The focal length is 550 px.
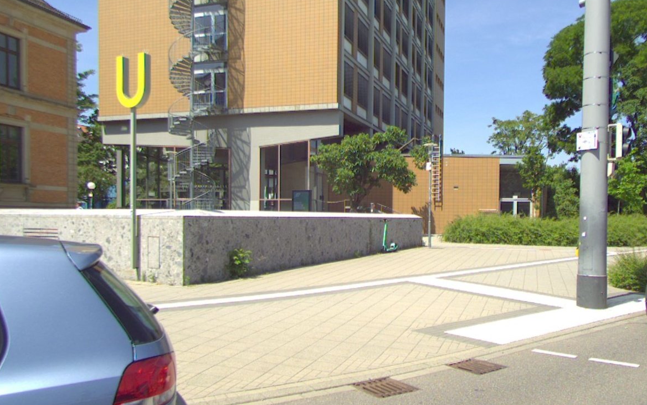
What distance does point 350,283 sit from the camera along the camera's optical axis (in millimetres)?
11360

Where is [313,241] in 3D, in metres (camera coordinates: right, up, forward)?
(-0.24, -1.03, 15.16)

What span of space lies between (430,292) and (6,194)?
2333cm

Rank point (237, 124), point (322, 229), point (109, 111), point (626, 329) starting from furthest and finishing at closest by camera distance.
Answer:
1. point (109, 111)
2. point (237, 124)
3. point (322, 229)
4. point (626, 329)

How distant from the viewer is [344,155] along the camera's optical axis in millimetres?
32014

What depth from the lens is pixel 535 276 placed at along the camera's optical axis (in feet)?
42.5

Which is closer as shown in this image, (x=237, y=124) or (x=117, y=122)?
(x=237, y=124)

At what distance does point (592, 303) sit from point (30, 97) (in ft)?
88.5

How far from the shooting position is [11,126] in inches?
1066

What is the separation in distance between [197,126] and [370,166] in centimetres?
1241

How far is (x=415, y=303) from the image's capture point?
30.5 feet

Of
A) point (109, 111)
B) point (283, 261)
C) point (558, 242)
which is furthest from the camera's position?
point (109, 111)

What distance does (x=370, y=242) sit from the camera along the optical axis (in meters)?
18.5

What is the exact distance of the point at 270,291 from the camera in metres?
10.2

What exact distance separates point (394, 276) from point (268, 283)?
302cm

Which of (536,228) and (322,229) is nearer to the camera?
(322,229)

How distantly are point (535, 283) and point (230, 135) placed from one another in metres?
27.5

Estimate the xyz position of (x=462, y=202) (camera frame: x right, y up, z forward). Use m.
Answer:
(9.02, 0.01, 35.15)

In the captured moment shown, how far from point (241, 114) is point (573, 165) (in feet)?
123

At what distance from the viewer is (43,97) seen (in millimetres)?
28482

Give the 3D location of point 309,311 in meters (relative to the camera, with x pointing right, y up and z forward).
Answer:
(-0.21, -1.63, 8.51)

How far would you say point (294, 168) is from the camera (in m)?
39.0

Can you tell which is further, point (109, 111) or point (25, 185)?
point (109, 111)
